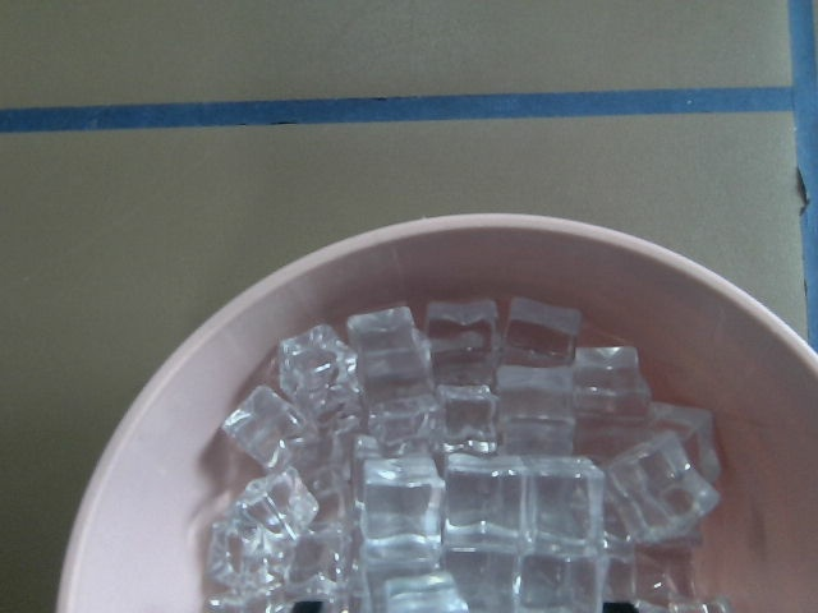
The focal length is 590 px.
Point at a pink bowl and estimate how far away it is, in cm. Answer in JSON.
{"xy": [717, 351], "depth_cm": 15.9}
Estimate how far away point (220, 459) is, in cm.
18.2
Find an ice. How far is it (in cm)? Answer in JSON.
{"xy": [462, 328], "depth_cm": 19.0}
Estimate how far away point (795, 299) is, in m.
0.234
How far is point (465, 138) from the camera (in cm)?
23.9
